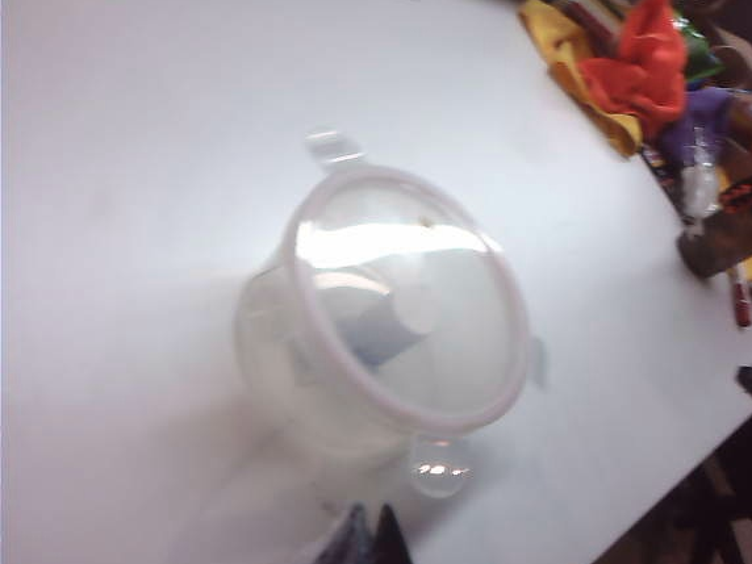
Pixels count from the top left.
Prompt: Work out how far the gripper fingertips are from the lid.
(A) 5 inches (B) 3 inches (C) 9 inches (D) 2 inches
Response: C

